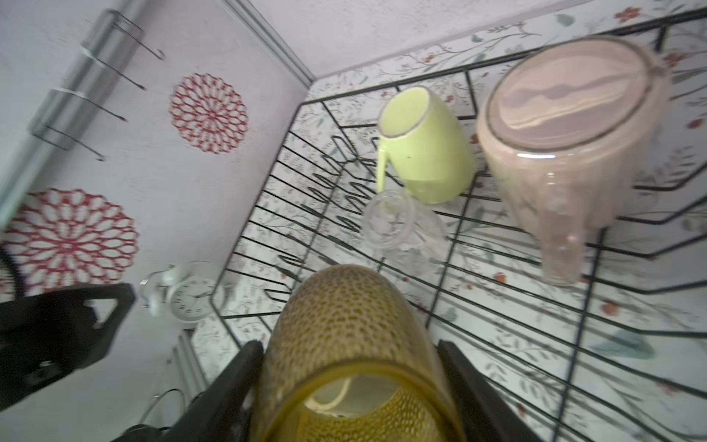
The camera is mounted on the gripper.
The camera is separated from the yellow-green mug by 0.231 m.
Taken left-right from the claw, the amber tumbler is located 0.002 m to the right.
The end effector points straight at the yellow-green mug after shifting 0.068 m to the right and 0.040 m up.
